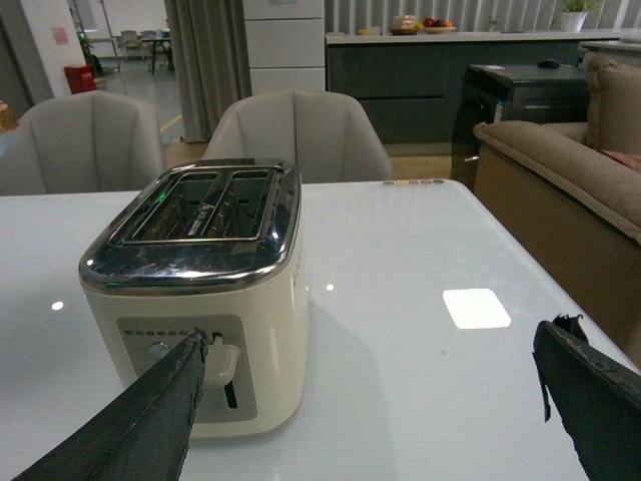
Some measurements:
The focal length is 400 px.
The sofa at (561, 190) and the spot at (251, 406) sit about 124.0cm from each other.
The image puts the toaster at (200, 290) at a depth of 25.4cm.
As the crow flies, the spot at (344, 154) to the toaster at (200, 290) is 85.1cm.
The camera is separated from the sofa at (561, 190) by 121.8cm.
Of the pair the spot at (85, 183) and the spot at (223, 427), the one farther out is the spot at (85, 183).
